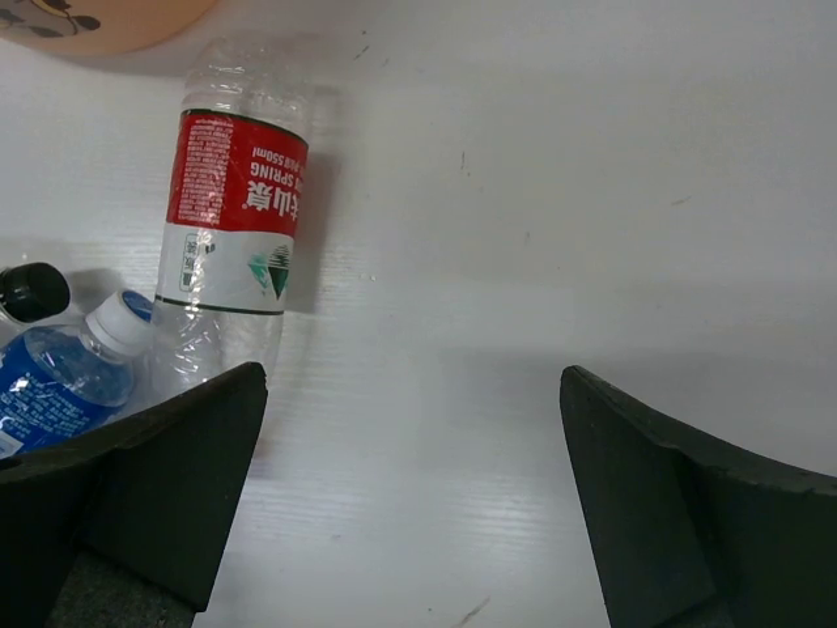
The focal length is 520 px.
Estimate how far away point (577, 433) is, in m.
0.13
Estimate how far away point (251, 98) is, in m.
0.24
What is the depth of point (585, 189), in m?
0.29
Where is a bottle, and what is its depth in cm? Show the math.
Location: (245, 121)
Edges: (168, 211), (295, 230)
Apparent size = sqrt((295 - 168)**2 + (230 - 211)**2) = 128 px
Physical size ~ 5.9 cm
Depth = focal length * physical size / apparent size = 520 * 5.9 / 128 = 24.0 cm
